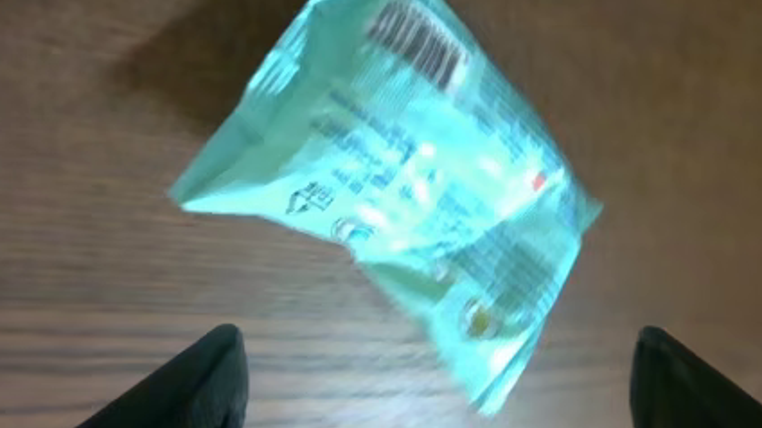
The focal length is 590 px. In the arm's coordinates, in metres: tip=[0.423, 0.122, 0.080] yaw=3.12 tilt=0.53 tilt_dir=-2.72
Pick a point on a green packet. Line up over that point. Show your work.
Green packet: pixel (383, 148)
Spot straight below the gripper: (318, 238)
Gap right in the image ~ 0.014 m
Gap up in the image ~ 0.023 m
Image right, in the arm's axes = (cos(yaw), sin(yaw)) = (cos(3.12), sin(3.12)) = (-1.000, 0.022)
Image up, in the arm's axes = (-sin(yaw), cos(yaw)) = (-0.022, -1.000)
Move = gap right * image right + gap up * image up = 0.014 * (-1.000, 0.022) + 0.023 * (-0.022, -1.000) = (-0.015, -0.023) m
Goal = tip + move = (0.423, 0.122) + (-0.015, -0.023) = (0.408, 0.099) m
Length of the move = sqrt((-0.015)**2 + (-0.023)**2) = 0.027 m
Lined up before the move (within 0.02 m)? 0.027 >= 0.02, so no
